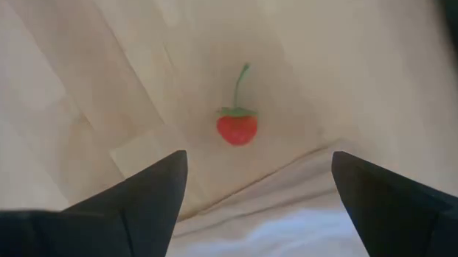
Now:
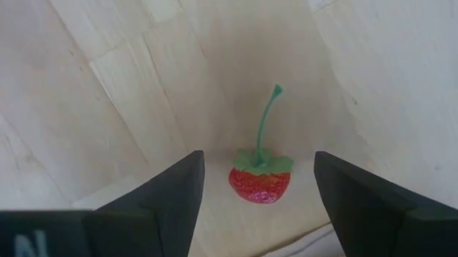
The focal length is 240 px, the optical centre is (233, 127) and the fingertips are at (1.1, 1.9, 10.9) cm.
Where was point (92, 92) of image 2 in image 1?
[125, 71]
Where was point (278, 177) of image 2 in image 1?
[249, 119]
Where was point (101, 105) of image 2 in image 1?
[131, 80]
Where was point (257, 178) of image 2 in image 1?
[235, 120]
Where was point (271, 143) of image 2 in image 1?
[246, 105]
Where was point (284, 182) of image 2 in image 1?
[254, 126]
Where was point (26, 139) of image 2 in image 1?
[81, 105]
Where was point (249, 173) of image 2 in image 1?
[229, 116]
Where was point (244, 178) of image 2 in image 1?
[225, 122]
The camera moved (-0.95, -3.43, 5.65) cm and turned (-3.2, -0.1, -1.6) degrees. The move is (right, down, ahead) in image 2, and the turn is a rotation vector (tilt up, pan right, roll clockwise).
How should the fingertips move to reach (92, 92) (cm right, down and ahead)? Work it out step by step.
Match in image 1: (125, 71)
Lens distortion: small
Corrected for the turn = (125, 71) rotated by (3.2, 0.1, 1.6) degrees = (126, 54)
Shift in y = 54 − 92 = -38 px
Pixels from centre = 54 − 127 = -73 px
Depth = (focal length × move down − pixels from centre × move ahead) ÷ shift = (240 × (-3.43) − (-73) × 5.65) ÷ (-38) = (-823.2 − (-412.45)) ÷ (-38) = -410.75 ÷ (-38) = 10.8 cm
Right of the camera = (x − centre x) × depth ÷ focal length = (92 − 233) × 10.8 ÷ 240 = -6.3 cm
Down from the camera = (y − centre y) × depth ÷ focal length = (92 − 127) × 10.8 ÷ 240 = -1.6 cm
From the fingertips = (right, down, depth) − fingertips = (-6.3, -1.6, 10.8) − (1.1, 1.9, 10.9) = (-7.4, -3.5, -0.1) cm
If I closed now, would that point be between the fingertips? no
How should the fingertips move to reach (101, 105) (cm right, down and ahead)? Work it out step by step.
Match in image 1: (131, 80)
Lens distortion: small
Corrected for the turn = (131, 80) rotated by (3.2, 0.1, 1.6) degrees = (132, 63)
Shift in y = 63 − 105 = -42 px
Pixels from centre = 63 − 127 = -64 px
Depth = (focal length × move down − pixels from centre × move ahead) ÷ shift = (240 × (-3.43) − (-64) × 5.65) ÷ (-42) = (-823.2 − (-361.6)) ÷ (-42) = -461.6 ÷ (-42) = 11.0 cm
Right of the camera = (x − centre x) × depth ÷ focal length = (101 − 233) × 11.0 ÷ 240 = -6.0 cm
Down from the camera = (y − centre y) × depth ÷ focal length = (105 − 127) × 11.0 ÷ 240 = -1.0 cm
From the fingertips = (right, down, depth) − fingertips = (-6.0, -1.0, 11.0) − (1.1, 1.9, 10.9) = (-7.1, -2.9, 0.1) cm
If I closed now, would that point be between the fingertips? no
